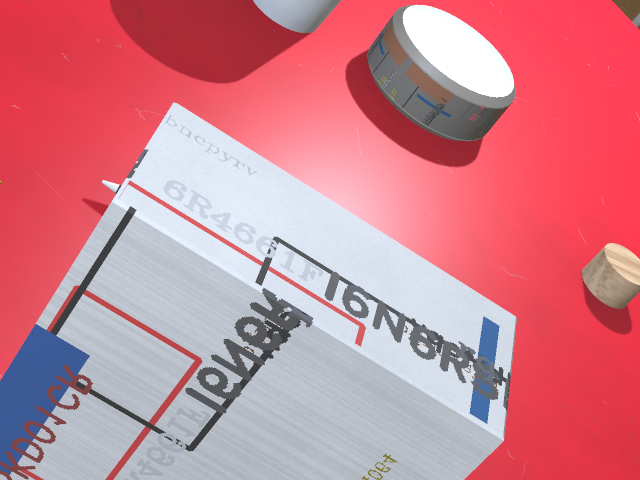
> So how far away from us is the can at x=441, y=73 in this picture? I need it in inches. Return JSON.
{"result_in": 27.5}
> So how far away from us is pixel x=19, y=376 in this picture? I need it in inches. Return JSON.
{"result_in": 10.6}
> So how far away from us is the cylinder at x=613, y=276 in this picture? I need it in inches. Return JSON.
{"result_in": 26.9}
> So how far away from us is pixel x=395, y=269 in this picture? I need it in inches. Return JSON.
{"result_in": 10.8}
